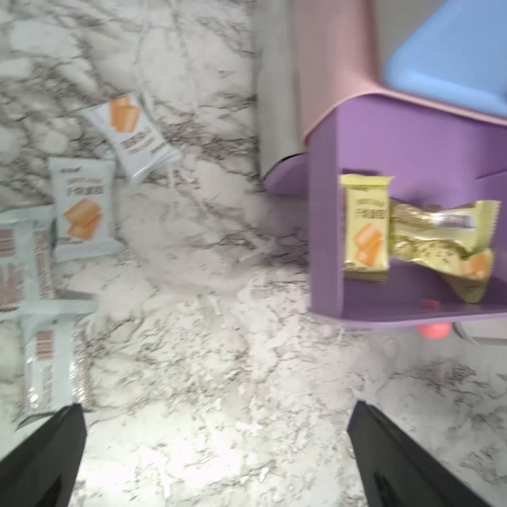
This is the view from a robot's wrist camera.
### How far is the marble at (194, 329) laterally from where the fingertips are? [millimetres] Roughly is fine.
17 mm left, more or less.

### How far past the fingertips, in the pointing direction, is the marble at (194, 329)? [millimetres] Roughly is fine.
I'd say 141 mm.

